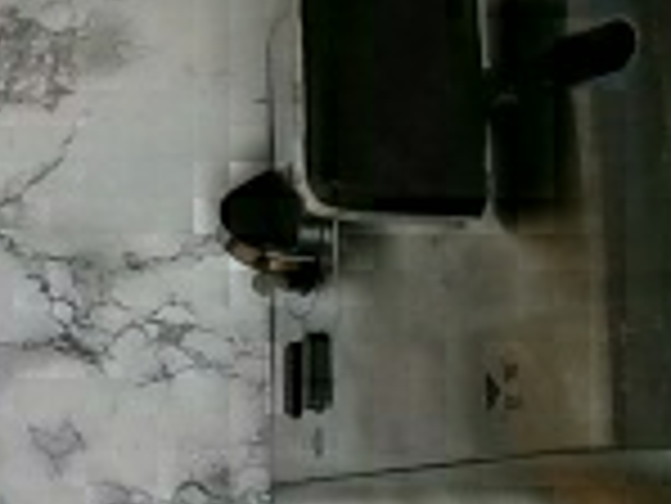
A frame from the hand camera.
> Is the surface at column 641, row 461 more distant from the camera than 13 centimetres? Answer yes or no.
Yes
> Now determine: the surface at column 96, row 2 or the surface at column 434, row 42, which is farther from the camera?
The surface at column 96, row 2
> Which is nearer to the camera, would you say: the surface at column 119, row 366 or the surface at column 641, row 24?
The surface at column 641, row 24
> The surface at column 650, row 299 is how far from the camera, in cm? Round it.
19 centimetres
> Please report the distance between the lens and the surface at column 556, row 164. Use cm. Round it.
20 centimetres
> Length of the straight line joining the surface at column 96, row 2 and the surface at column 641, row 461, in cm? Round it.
21 centimetres
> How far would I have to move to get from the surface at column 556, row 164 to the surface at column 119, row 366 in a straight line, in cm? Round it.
16 centimetres
